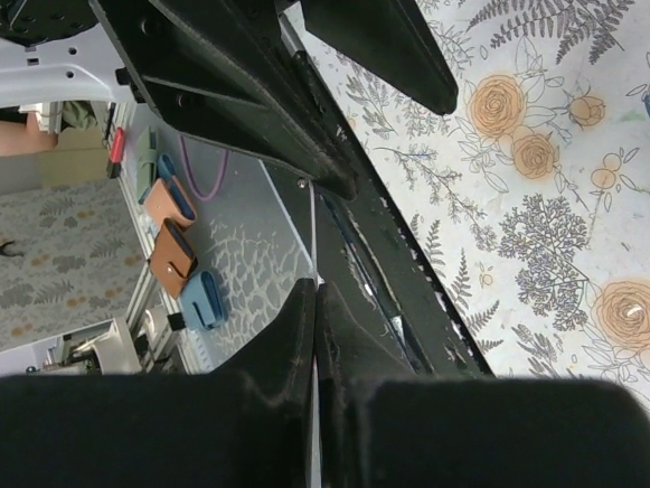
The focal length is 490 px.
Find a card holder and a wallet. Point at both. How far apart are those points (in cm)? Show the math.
Card holder: at (169, 205), depth ≈ 69.1 cm
Wallet: at (172, 261), depth ≈ 70.3 cm
Offset across the image ≈ 8.1 cm
Depth offset = 70.3 - 69.1 = 1.2 cm
Straight-line distance = √(offset across the image² + depth offset²) = √(8.1² + 1.2²) = 8.2 cm
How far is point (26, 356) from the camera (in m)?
2.206
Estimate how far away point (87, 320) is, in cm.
200.5
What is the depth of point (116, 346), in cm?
98.7
